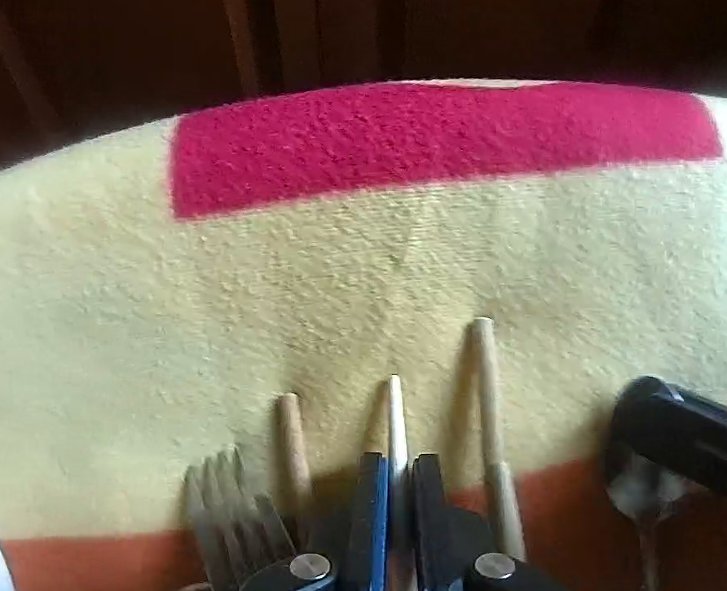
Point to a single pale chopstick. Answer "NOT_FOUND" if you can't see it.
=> (396, 414)
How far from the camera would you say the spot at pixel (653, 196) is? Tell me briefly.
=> The depth is 5.0 inches.
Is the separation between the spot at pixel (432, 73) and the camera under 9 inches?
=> no
